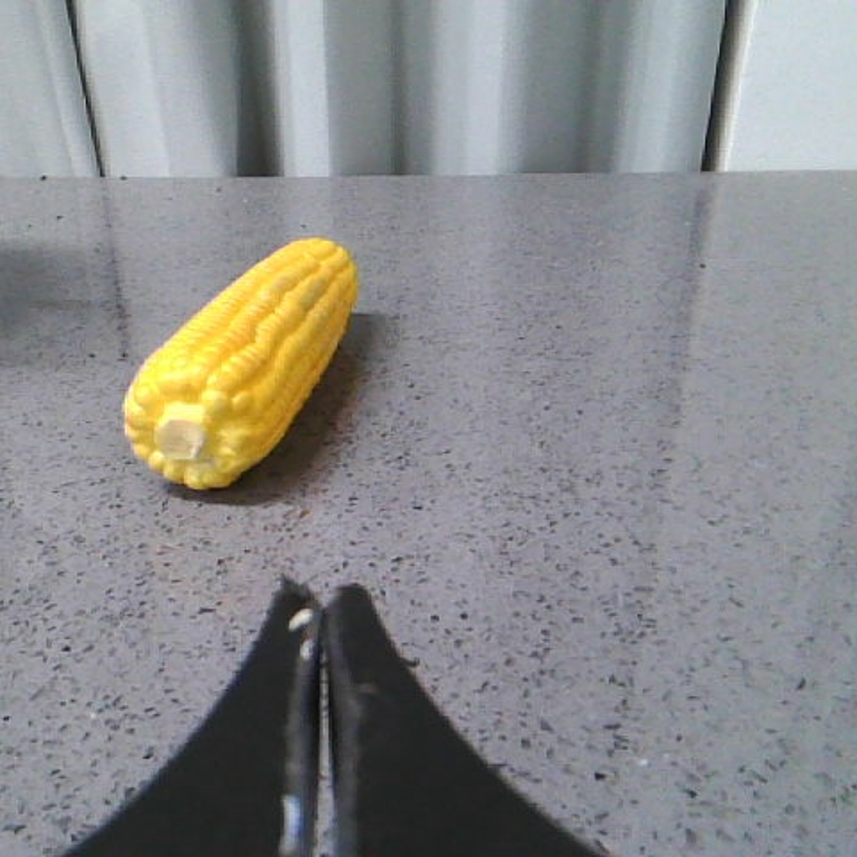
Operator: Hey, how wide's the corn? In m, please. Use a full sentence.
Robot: In reality, the corn is 0.045 metres wide.
